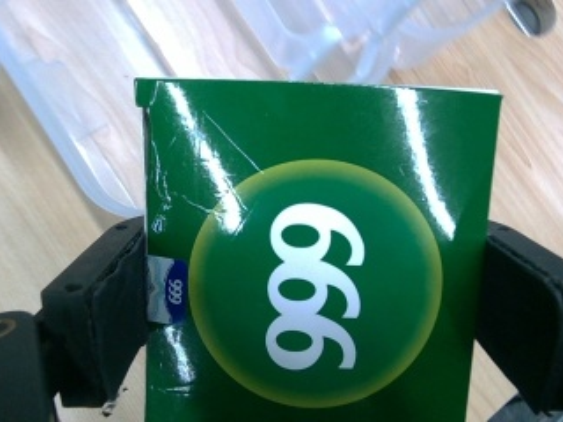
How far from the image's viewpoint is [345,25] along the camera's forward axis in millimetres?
326

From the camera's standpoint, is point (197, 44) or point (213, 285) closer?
point (213, 285)

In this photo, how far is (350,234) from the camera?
0.269 feet

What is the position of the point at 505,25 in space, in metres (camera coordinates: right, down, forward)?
(0.205, -0.170, 0.354)

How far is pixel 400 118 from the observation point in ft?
0.26

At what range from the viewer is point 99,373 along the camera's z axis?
65 mm

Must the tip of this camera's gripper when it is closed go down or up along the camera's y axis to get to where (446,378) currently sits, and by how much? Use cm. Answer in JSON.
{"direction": "down", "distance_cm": 3.1}

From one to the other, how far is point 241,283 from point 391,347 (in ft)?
0.12

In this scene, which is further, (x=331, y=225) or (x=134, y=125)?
(x=134, y=125)

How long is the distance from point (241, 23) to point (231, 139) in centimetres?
26.8

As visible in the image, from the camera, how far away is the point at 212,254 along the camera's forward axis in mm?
83

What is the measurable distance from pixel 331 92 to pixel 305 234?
0.03 m

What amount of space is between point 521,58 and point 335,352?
37.8 centimetres

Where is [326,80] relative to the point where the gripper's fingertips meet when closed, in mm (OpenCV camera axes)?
(31, -115, 203)

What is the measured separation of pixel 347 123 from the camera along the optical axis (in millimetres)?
80

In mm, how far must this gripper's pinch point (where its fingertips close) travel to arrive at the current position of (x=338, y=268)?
31

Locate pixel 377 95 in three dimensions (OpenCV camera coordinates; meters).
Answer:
(0.020, -0.024, 0.079)

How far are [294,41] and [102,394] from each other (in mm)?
306

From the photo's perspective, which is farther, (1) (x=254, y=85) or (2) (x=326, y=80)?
(2) (x=326, y=80)

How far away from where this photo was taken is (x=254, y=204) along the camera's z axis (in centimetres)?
8.2

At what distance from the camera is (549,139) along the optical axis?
1.134 ft

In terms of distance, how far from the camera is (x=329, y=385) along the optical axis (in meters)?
0.09

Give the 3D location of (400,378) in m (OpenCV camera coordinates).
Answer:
(0.026, 0.038, 0.086)

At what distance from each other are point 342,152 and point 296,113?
0.01 m

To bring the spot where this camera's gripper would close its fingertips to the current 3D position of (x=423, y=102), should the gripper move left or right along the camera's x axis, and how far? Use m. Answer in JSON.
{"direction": "right", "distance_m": 0.024}
